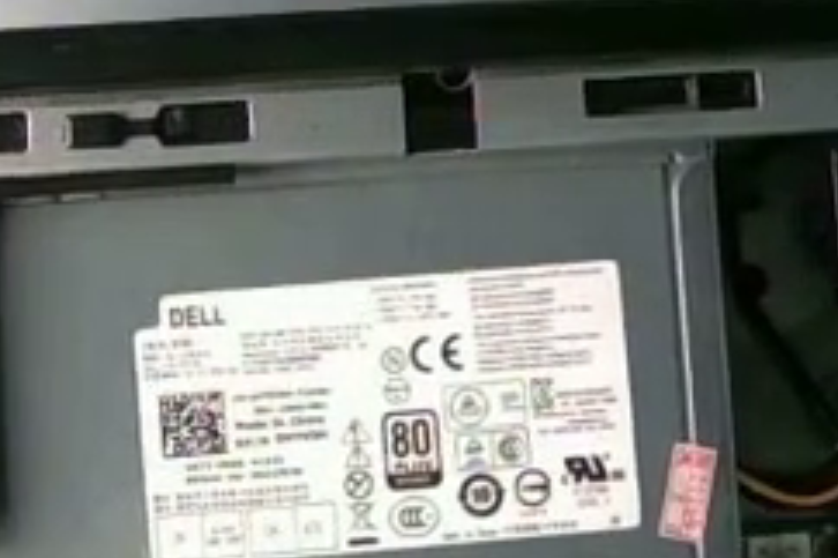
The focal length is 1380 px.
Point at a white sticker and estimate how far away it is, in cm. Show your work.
Position in the image: (427, 410)
Endpoints: (144, 435), (627, 394)
Size in pixels = √((627 - 144)² + (435 - 394)²) = 485 px
Real size ≈ 7.6 cm
Depth = focal length × real size / size in pixels = 1380 × 7.6 / 485 = 21.6 cm
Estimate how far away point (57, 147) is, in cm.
20.6
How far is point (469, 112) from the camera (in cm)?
21.0
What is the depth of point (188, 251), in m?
0.215
